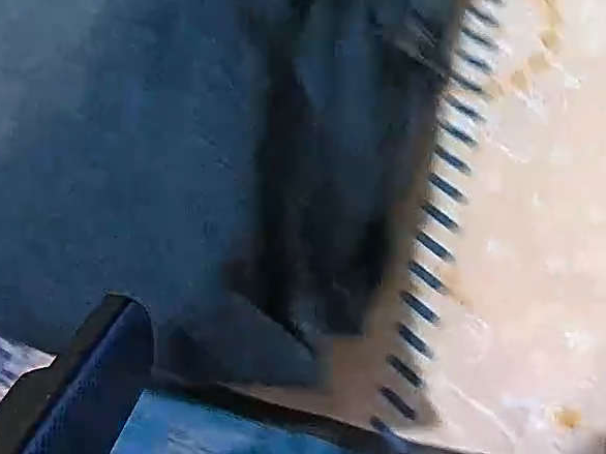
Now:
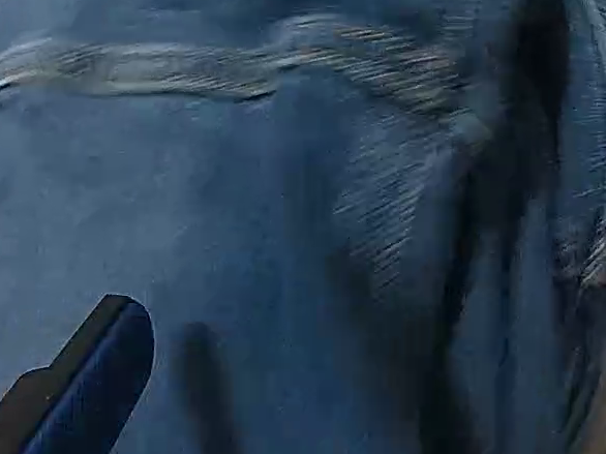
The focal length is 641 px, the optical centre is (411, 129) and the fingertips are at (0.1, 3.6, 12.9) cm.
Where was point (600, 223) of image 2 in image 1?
[407, 7]
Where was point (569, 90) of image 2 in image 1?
out of view
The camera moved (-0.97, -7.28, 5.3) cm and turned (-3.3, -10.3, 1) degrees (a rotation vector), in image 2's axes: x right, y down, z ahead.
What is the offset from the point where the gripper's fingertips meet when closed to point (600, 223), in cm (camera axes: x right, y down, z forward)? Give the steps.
Match in image 1: (407, 7)
Lens distortion: small
With the camera's turn undone = (407, 7) rotated by (3.3, 10.3, -1) degrees = (522, -35)
Disparity in y = -35 - 223 = -258 px
Pixels from centre = -35 - 129 = -164 px
Depth = (focal length × move down - pixels from centre × move ahead) / disparity = (641 × (-7.28) - (-164) × 5.3) / (-258) = (-4666.48 - (-869.2)) / (-258) = -3797.28 / (-258) = 14.7 cm
Right of the camera ≈ 4.5 cm
Down from the camera ≈ 2.2 cm
Offset = (right, down, depth) - fingertips = (4.5, 2.2, 14.7) - (0.1, 3.6, 12.9) = (4.4, -1.4, 1.8) cm
Would closing now pinch that exact spot? no
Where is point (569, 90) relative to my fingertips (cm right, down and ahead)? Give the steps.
Match in image 1: out of view, so can't triangulate
Depth by eye ≈ 16.6 cm
Right of the camera = (x - centre x) × depth / focal length = (569 - 411) × 16.6 / 641 = 4.1 cm
Down from the camera = (y - centre y) × depth / focal length = (90 - 129) × 16.6 / 641 = -1.0 cm
Offset = (right, down, depth) - fingertips = (4.1, -1.0, 16.6) - (0.1, 3.6, 12.9) = (4.0, -4.6, 3.7) cm
Would closing now pinch that exact spot? no
